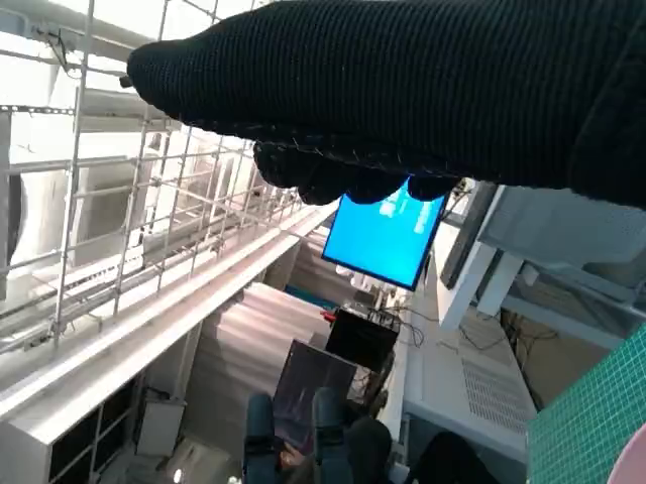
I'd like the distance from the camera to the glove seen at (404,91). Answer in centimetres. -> Around 6 cm
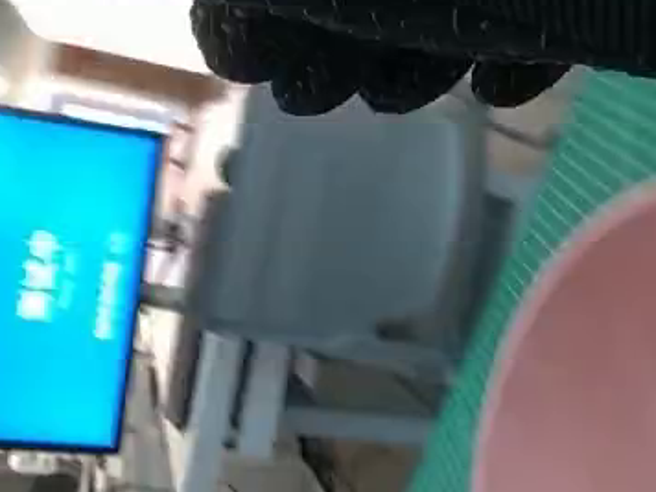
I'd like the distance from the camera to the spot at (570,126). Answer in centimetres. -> Around 40 cm
